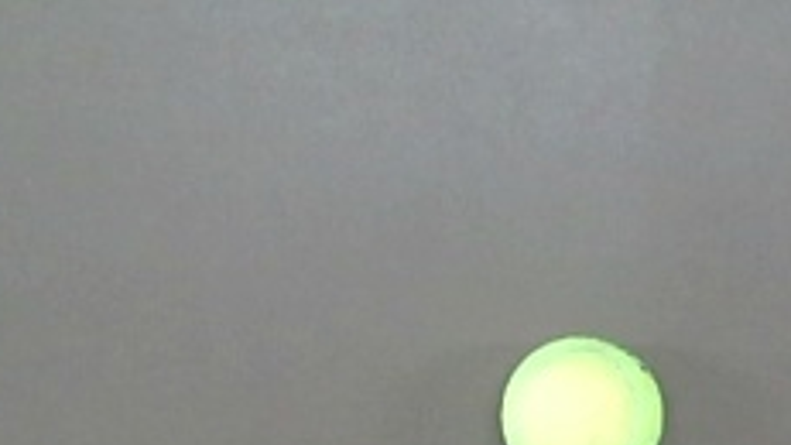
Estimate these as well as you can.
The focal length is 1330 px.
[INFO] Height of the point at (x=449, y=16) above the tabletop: 0.0 inches
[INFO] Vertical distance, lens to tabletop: 22.4 inches
